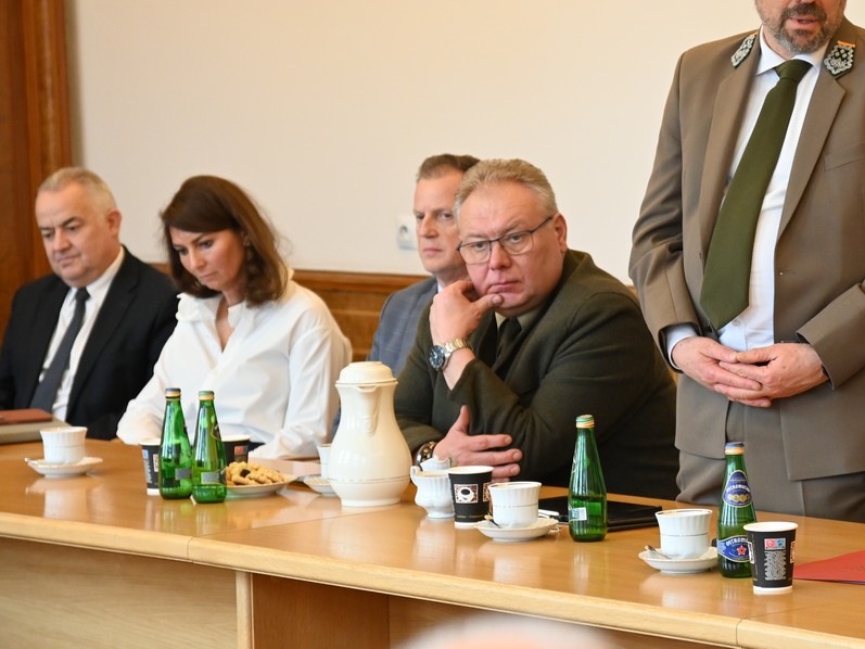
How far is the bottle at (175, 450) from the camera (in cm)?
686.7
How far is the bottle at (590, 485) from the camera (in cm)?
610.2
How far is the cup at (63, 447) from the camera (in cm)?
727.5
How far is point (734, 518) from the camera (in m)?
5.60
